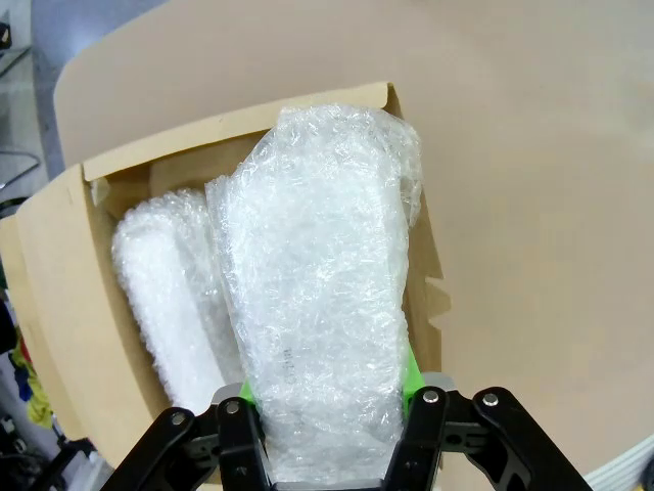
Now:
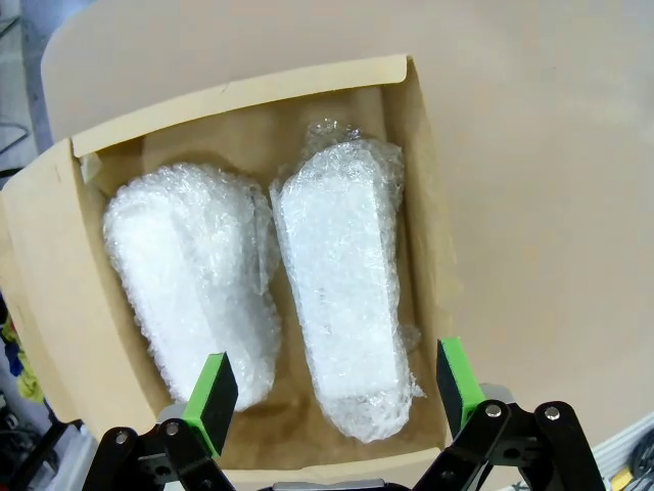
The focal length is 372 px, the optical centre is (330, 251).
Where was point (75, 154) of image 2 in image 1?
[85, 179]
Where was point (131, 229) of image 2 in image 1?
[137, 249]
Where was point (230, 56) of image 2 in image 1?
[231, 89]
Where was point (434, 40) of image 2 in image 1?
[423, 67]
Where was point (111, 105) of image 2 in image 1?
[121, 135]
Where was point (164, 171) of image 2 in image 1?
[168, 195]
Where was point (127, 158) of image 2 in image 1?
[135, 183]
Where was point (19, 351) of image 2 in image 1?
[30, 376]
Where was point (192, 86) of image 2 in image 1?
[196, 117]
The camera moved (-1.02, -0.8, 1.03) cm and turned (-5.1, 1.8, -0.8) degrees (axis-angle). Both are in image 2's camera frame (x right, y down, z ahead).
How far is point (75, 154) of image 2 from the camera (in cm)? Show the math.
In image 1: (85, 179)
Lens distortion: too large to triangulate
Estimated depth ≈ 16.3 cm
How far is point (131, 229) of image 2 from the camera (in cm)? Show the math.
In image 1: (137, 249)
Lens distortion: too large to triangulate
Estimated depth ≈ 17.9 cm
